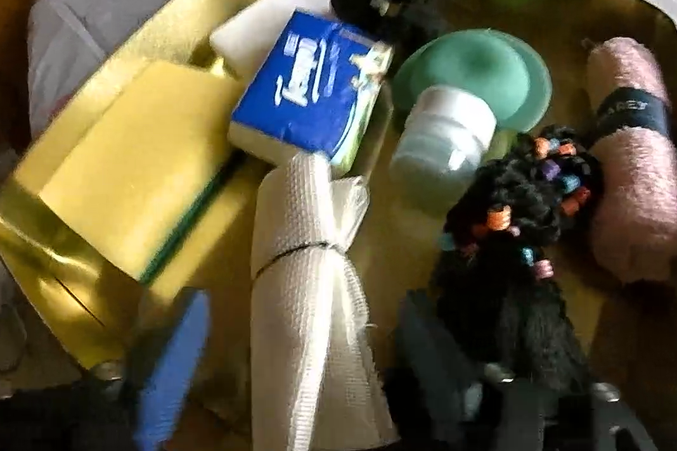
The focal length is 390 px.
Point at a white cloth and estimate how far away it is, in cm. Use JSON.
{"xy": [317, 391], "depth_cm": 9.6}
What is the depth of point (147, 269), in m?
0.16
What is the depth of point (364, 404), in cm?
10.4
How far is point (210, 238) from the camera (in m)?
0.17
